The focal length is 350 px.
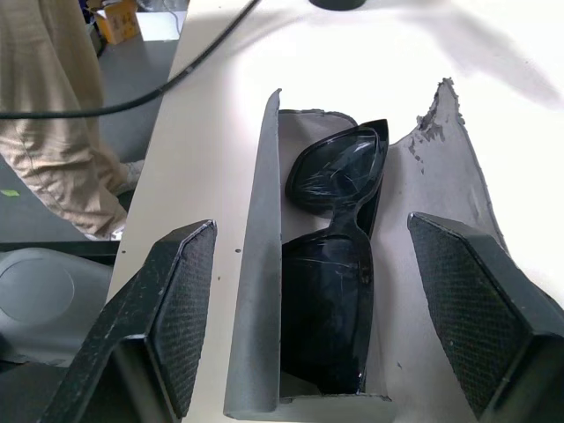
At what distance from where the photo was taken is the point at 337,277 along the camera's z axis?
13.9cm

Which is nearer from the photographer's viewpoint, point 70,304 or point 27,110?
point 70,304

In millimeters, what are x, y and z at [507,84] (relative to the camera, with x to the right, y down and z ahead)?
(168, -96, 257)

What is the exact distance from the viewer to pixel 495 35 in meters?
0.300

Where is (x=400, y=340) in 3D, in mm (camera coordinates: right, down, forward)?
(49, 51, 140)

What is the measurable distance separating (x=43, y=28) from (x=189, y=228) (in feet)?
2.540

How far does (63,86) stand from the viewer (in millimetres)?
711

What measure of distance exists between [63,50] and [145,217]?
2.490 ft

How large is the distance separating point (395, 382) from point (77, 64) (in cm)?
91.3

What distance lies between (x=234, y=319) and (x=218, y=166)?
0.101 m

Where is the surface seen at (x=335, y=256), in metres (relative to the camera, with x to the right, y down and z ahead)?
(0.023, 0.018, 0.144)

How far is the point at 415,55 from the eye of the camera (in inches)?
11.04

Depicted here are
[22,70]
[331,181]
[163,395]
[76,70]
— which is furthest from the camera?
[76,70]

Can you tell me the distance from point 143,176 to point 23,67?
0.624 m

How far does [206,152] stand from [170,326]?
0.537 ft

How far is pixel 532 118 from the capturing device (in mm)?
232

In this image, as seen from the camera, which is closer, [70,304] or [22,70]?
[70,304]

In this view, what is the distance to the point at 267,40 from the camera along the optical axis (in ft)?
0.961

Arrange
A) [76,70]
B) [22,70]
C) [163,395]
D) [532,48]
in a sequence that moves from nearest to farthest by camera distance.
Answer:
[163,395] < [532,48] < [22,70] < [76,70]

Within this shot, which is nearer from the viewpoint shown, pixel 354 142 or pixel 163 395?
pixel 163 395

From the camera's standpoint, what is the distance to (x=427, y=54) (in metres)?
0.282

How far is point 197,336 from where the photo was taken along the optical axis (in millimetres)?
78

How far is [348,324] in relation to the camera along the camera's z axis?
0.419 ft
